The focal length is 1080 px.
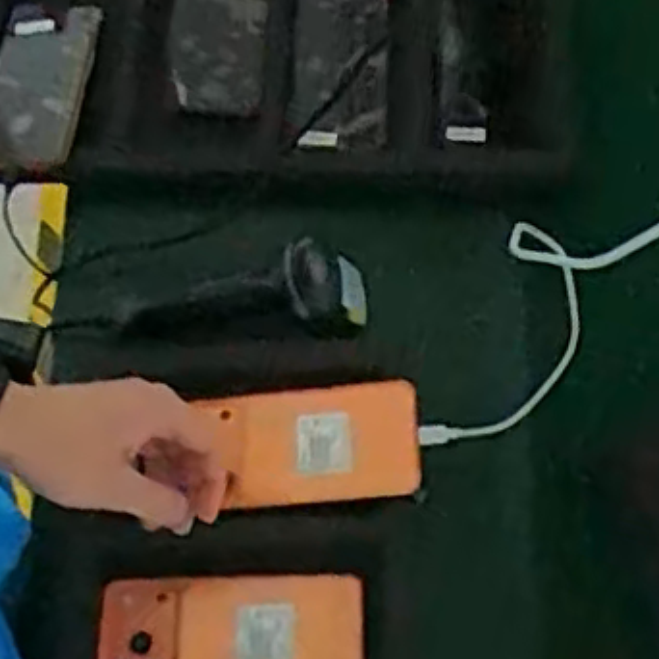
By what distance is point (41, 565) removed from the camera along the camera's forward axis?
0.719 metres

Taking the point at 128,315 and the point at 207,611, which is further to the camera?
the point at 128,315

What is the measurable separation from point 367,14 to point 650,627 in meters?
0.538

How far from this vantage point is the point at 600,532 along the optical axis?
72.6 cm

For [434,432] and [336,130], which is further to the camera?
[336,130]

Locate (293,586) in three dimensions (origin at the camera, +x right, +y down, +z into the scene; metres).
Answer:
(-0.023, 0.166, 0.699)

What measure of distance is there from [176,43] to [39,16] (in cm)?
11.0

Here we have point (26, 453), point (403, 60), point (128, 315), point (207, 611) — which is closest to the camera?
point (26, 453)

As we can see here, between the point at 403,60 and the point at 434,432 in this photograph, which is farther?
the point at 403,60

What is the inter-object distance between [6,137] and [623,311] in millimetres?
494

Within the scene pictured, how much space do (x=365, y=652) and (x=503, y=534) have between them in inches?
4.73

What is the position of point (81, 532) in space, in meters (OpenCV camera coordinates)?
(-0.164, 0.135, 0.728)

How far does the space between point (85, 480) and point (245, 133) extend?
427mm

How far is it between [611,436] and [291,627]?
25.2 centimetres

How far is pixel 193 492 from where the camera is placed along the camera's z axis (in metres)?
0.619

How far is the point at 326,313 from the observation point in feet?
2.590

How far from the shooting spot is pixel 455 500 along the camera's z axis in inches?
28.32

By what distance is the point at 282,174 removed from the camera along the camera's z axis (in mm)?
892

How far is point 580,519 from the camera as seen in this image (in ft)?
2.390

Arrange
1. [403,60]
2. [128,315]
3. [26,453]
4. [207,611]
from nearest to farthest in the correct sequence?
1. [26,453]
2. [207,611]
3. [128,315]
4. [403,60]

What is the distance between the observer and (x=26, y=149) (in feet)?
2.857

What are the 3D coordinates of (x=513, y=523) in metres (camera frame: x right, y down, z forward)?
(0.124, 0.130, 0.722)

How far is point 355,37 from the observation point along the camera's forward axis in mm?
914
